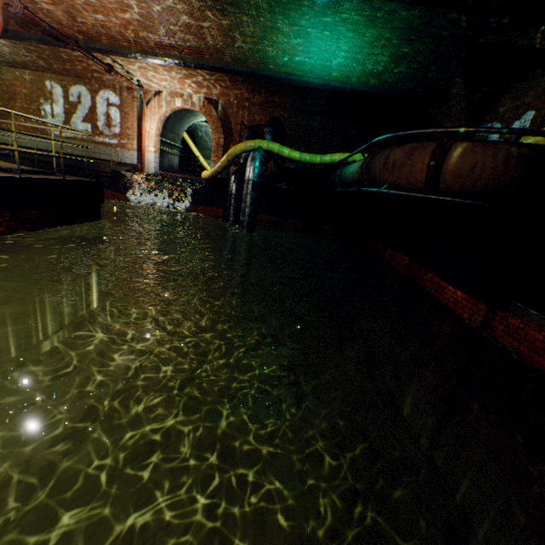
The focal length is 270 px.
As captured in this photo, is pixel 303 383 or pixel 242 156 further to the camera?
pixel 242 156

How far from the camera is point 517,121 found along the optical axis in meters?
7.68

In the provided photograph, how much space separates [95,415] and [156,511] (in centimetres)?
265

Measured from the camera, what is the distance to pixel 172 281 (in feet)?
45.9

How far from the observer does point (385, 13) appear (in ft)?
19.8

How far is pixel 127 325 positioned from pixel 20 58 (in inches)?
571

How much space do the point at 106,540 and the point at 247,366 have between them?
5.41 m

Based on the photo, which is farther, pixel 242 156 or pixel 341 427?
pixel 242 156

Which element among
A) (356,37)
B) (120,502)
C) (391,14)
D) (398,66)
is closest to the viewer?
(120,502)

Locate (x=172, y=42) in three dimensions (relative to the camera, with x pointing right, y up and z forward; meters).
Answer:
(-3.23, 7.43, 8.79)

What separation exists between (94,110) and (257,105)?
877cm

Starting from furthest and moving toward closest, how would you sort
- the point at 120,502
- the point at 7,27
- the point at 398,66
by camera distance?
the point at 7,27, the point at 398,66, the point at 120,502

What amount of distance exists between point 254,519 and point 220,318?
25.3ft

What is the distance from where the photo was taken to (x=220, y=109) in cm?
1420

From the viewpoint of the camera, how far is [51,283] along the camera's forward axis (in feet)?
24.5

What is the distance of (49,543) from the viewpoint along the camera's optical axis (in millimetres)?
4371

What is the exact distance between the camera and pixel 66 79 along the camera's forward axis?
1424 cm

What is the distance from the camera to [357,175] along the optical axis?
25.2 feet

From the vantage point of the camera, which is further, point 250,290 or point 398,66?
point 250,290

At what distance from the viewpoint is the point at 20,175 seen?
6121mm

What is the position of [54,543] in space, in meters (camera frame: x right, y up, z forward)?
(-3.52, -4.37, 4.39)

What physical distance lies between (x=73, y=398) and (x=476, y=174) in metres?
9.72

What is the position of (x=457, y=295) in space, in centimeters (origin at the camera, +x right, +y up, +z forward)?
(380, -46, 559)
